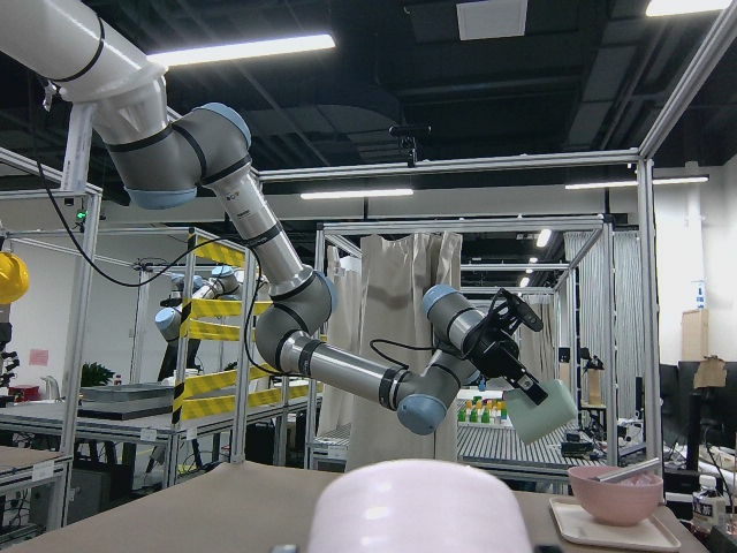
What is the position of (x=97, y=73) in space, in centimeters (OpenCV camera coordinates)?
(-40.6, -30.0, 79.1)

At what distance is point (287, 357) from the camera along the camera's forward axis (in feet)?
3.950

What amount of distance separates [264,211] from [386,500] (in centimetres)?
106.7

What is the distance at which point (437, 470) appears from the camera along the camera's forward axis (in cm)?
18.3

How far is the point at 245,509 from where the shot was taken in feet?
3.859

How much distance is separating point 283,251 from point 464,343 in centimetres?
53.1

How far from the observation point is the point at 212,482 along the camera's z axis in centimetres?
140.2

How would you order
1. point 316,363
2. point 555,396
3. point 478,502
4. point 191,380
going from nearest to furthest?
point 478,502, point 555,396, point 316,363, point 191,380

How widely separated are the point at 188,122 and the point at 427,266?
4.280 ft

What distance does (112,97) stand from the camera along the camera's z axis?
82.4cm

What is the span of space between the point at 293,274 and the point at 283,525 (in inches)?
21.32

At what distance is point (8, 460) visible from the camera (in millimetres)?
1638

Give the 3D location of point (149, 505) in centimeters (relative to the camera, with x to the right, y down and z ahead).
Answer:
(-49.0, 51.1, 118.0)

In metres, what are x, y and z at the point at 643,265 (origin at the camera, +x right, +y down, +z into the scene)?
(0.732, -0.025, 1.426)

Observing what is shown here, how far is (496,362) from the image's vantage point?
849 mm

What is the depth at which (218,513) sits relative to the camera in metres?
1.141

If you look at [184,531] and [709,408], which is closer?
[184,531]

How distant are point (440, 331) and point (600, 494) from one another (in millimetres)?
556

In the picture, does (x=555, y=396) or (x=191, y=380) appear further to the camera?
(x=191, y=380)

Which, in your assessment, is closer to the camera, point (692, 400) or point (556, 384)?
point (556, 384)

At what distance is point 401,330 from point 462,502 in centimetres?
201.3

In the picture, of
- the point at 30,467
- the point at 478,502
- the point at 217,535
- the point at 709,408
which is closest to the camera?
the point at 478,502

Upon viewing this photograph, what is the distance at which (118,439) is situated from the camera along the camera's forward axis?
2.402m
